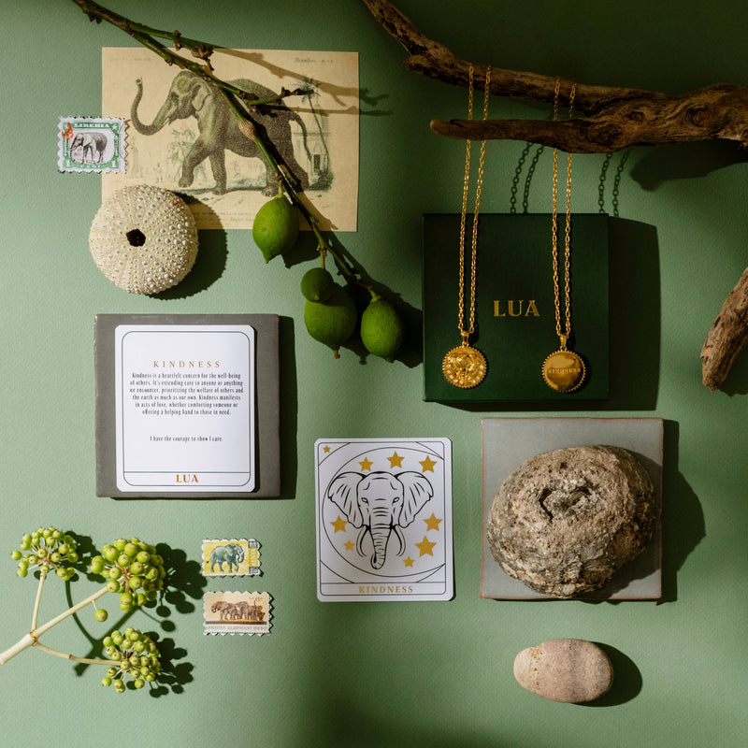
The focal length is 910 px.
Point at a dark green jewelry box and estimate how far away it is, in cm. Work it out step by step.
Pixel: (516, 303)
Endpoints: (424, 310), (608, 297)
Span in pixels = √((608 − 424)² + (310 − 297)²) = 184 px
Actual span ≈ 9.7 cm
Depth = focal length × actual span / span in pixels = 910 × 9.7 / 184 = 48.0 cm
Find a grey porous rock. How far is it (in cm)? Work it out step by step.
Pixel: (572, 519)
Endpoints: (494, 556), (651, 480)
Span in pixels = √((651 − 494)² + (556 − 480)²) = 174 px
Actual span ≈ 9.1 cm
Depth = focal length × actual span / span in pixels = 910 × 9.1 / 174 = 47.6 cm
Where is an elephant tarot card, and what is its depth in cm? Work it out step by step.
Pixel: (383, 519)
Endpoints: (381, 438), (387, 599)
Span in pixels = √((387 − 381)² + (599 − 438)²) = 161 px
Actual span ≈ 8.8 cm
Depth = focal length × actual span / span in pixels = 910 × 8.8 / 161 = 49.7 cm
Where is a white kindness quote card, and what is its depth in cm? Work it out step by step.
Pixel: (184, 407)
Endpoints: (180, 326), (188, 491)
Span in pixels = √((188 − 180)² + (491 − 326)²) = 165 px
Actual span ≈ 9.0 cm
Depth = focal length × actual span / span in pixels = 910 × 9.0 / 165 = 49.6 cm
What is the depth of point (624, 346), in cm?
49.7
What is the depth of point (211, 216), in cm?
49.3
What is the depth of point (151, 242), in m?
0.480
